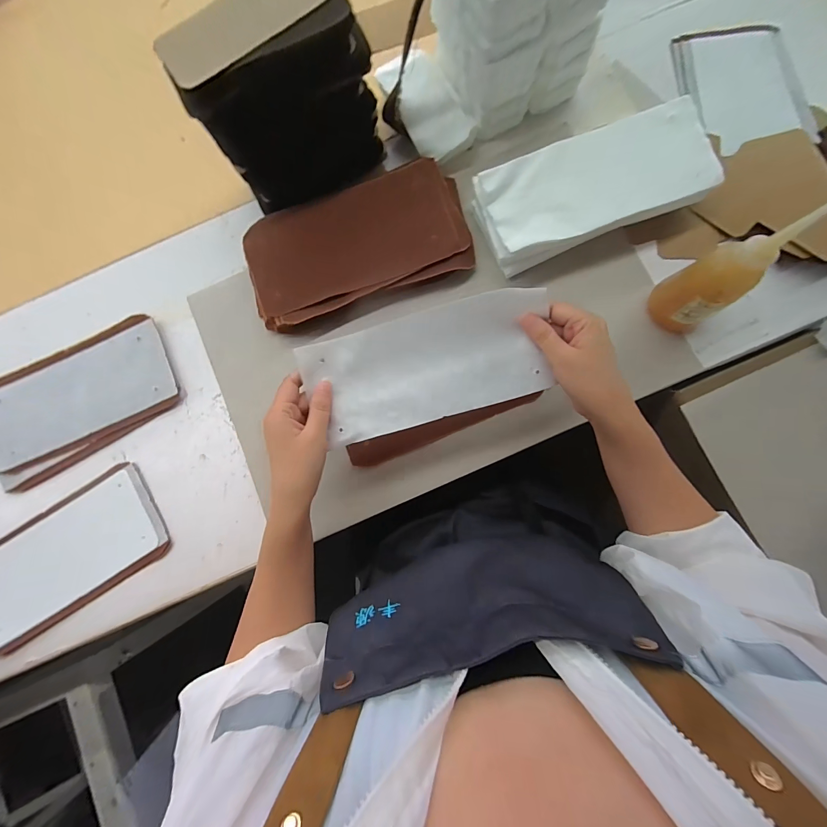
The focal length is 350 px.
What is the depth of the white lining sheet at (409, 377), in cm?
34.9
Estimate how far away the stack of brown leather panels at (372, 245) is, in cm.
44.8
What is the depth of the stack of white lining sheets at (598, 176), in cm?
42.2
